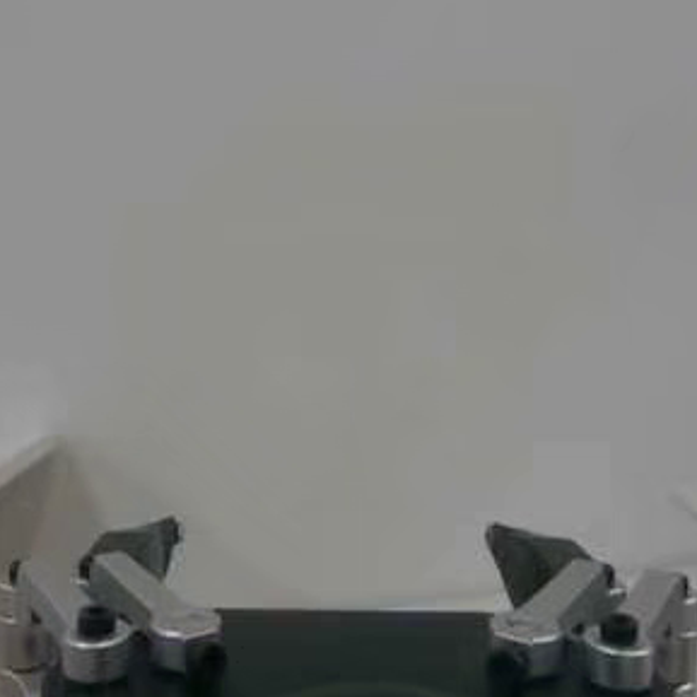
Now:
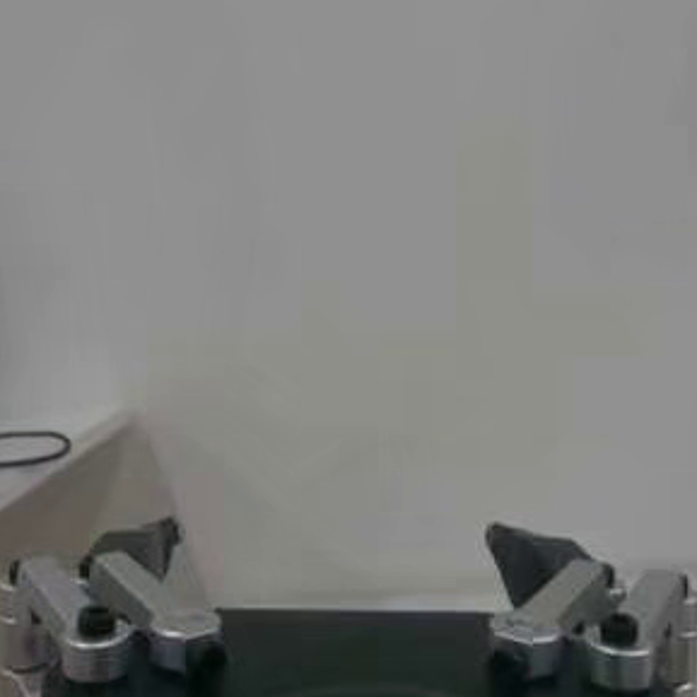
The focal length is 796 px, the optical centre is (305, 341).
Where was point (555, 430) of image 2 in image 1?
[478, 444]
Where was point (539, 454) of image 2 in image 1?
[462, 468]
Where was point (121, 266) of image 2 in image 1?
[45, 291]
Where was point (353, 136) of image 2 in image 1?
[274, 159]
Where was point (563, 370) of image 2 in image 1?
[483, 385]
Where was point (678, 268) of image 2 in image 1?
[590, 285]
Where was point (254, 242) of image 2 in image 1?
[179, 265]
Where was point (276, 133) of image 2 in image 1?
[198, 157]
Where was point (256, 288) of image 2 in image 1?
[182, 311]
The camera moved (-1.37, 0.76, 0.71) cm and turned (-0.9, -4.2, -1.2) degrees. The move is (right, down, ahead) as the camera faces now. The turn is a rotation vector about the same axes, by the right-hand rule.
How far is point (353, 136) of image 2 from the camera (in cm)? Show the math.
Same point in image 1: (274, 159)
Lens distortion: small
Without the rotation = (274, 159) rotated by (0.9, 4.2, 1.2) degrees = (336, 146)
Parallax in x = 336 - 353 = -17 px
Pixels from centre = 336 - 305 = 31 px
Depth = (focal length * move right - pixels from centre * move ahead) / parallax = (796 * (-1.37) - 31 * 0.71) / (-17) = (-1090.52 - 22.01) / (-17) = -1112.53 / (-17) = 65.4 cm
